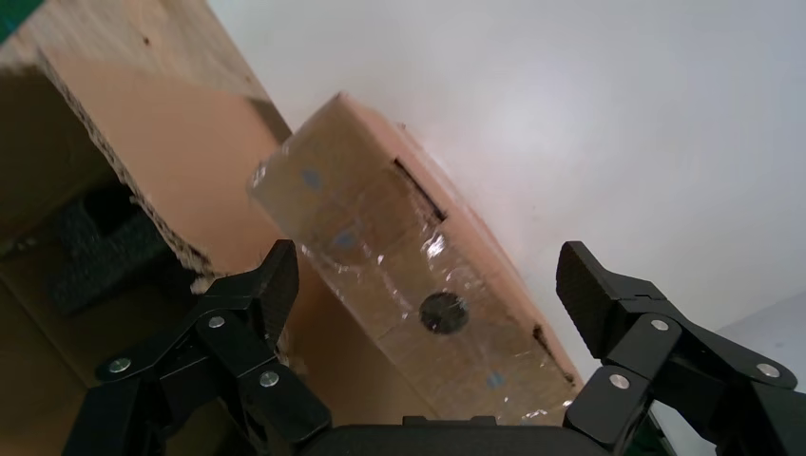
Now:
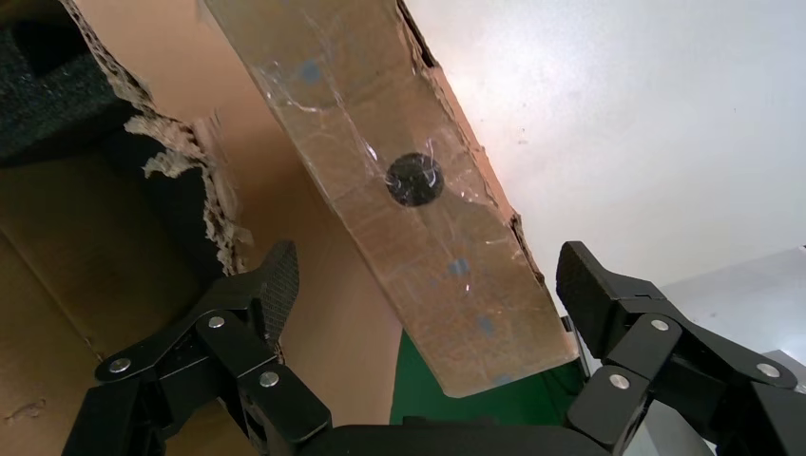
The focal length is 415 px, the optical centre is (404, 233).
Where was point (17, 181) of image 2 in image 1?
[86, 325]
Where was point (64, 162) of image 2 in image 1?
[123, 300]
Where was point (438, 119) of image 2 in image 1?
[455, 261]
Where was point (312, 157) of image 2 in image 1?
[354, 306]
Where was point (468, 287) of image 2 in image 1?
[506, 397]
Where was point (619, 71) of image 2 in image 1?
[610, 145]
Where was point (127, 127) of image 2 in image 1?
[193, 286]
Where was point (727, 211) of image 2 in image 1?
[750, 252]
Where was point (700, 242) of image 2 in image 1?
[731, 286]
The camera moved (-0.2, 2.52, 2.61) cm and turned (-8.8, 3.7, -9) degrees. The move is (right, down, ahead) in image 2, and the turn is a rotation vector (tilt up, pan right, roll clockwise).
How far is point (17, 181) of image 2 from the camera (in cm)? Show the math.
Match in image 1: (86, 325)
Lens distortion: small
Without the rotation = (86, 325) rotated by (8.8, -3.7, 9) degrees = (40, 209)
Shift in y = 209 - 181 = 28 px
Pixels from centre = 209 - 233 = -24 px
Depth = (focal length * move down - pixels from centre * move ahead) / shift = (415 * 2.52 - (-24) * 2.61) / 28 = (1045.8 - (-62.64)) / 28 = 1108.44 / 28 = 39.6 cm
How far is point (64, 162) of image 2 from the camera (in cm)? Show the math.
Match in image 1: (123, 300)
Lens distortion: small
Without the rotation = (123, 300) rotated by (8.8, -3.7, 9) degrees = (81, 189)
Shift in y = 189 - 162 = 27 px
Pixels from centre = 189 - 233 = -44 px
Depth = (focal length * move down - pixels from centre * move ahead) / shift = (415 * 2.52 - (-44) * 2.61) / 27 = (1045.8 - (-114.84)) / 27 = 1160.64 / 27 = 43.0 cm
